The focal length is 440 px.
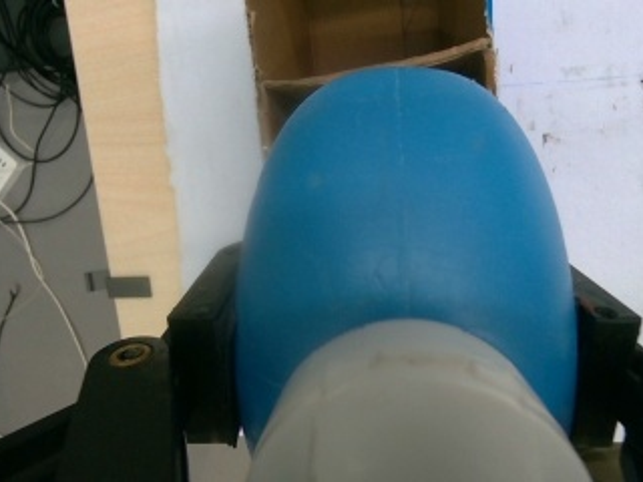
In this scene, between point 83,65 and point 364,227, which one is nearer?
point 364,227

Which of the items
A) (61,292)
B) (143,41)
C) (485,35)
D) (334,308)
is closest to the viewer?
(334,308)

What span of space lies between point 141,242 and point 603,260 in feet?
1.319

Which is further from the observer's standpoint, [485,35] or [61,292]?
[61,292]

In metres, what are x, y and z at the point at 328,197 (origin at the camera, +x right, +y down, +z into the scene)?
(0.001, -0.007, 0.073)

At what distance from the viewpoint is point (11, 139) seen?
1.163 metres

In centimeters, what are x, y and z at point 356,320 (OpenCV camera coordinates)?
(0.6, 1.2, 6.7)

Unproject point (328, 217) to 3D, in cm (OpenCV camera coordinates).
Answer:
(0.1, -0.4, 7.2)

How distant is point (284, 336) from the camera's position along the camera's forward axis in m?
0.071

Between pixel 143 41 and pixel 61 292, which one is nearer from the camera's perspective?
pixel 143 41

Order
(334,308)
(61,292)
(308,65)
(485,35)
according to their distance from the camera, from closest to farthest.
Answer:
(334,308) < (485,35) < (308,65) < (61,292)

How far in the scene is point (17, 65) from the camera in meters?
1.089

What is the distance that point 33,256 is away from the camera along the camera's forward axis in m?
1.226

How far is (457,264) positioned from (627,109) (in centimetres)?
33.4

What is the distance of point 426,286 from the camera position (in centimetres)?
6.7

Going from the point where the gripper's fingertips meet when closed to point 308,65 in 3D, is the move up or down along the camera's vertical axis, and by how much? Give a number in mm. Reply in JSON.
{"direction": "up", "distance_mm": 133}

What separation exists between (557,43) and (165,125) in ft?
1.036

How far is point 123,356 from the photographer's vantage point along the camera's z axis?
7.0 centimetres

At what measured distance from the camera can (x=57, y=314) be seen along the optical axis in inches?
49.29

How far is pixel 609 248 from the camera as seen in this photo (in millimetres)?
331

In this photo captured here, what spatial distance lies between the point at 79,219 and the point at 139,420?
4.220 ft

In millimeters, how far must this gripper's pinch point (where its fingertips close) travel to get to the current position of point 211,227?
294

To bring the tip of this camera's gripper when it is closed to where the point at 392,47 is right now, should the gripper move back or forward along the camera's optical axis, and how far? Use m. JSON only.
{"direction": "forward", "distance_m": 0.211}

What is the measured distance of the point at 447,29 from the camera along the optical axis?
0.904 feet

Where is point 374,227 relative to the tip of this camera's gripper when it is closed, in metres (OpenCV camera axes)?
(-0.006, -0.010, -0.043)

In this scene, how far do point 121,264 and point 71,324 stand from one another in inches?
39.01
